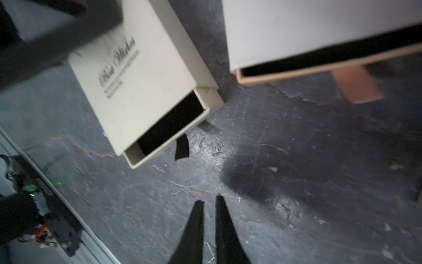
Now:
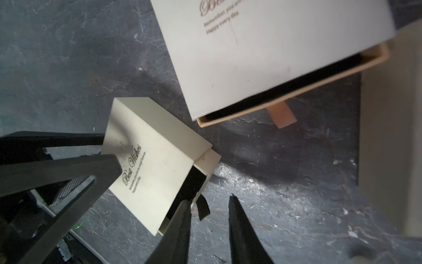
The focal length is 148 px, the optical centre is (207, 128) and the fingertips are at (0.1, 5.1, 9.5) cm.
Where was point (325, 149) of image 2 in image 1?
[386, 149]
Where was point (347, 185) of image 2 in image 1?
[401, 197]
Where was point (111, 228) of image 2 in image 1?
[95, 191]
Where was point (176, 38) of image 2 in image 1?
out of view
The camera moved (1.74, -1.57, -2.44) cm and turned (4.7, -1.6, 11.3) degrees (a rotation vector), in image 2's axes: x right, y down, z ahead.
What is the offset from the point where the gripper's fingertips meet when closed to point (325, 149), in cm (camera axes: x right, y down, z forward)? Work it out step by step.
Same point in image 1: (386, 149)
Lens distortion: small
Without the rotation = (386, 149) rotated by (-4.7, 1.6, -11.3) degrees = (399, 125)
Shift in x = 399 − 325 = 74 px
Pixels from centre = 399 − 207 = 192 px
Depth = (focal length × move right − pixels from centre × move ahead) ÷ shift = (148 × 1.74 − 192 × (-2.44)) ÷ 74 = (257.52 − (-468.48)) ÷ 74 = 726 ÷ 74 = 9.8 cm
Right of the camera = (x − centre x) × depth ÷ focal length = (325 − 207) × 9.8 ÷ 148 = 7.8 cm
Down from the camera = (y − centre y) × depth ÷ focal length = (149 − 128) × 9.8 ÷ 148 = 1.4 cm
Offset = (right, down, depth) − fingertips = (7.8, 1.4, 9.8) − (0.1, 5.1, 9.5) = (7.7, -3.7, 0.3) cm
Between the fingers? no
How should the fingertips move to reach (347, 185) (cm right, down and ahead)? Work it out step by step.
Same point in image 1: (401, 197)
Lens distortion: small
Without the rotation = (401, 197) rotated by (-4.7, 1.6, -11.3) degrees = (431, 172)
Shift in x = 431 − 347 = 84 px
Pixels from centre = 431 − 207 = 224 px
Depth = (focal length × move right − pixels from centre × move ahead) ÷ shift = (148 × 1.74 − 224 × (-2.44)) ÷ 84 = (257.52 − (-546.56)) ÷ 84 = 804.08 ÷ 84 = 9.6 cm
Right of the camera ≈ 9.1 cm
Down from the camera ≈ 3.5 cm
Offset = (right, down, depth) − fingertips = (9.1, 3.5, 9.6) − (0.1, 5.1, 9.5) = (9.0, -1.6, 0.1) cm
Between the fingers? no
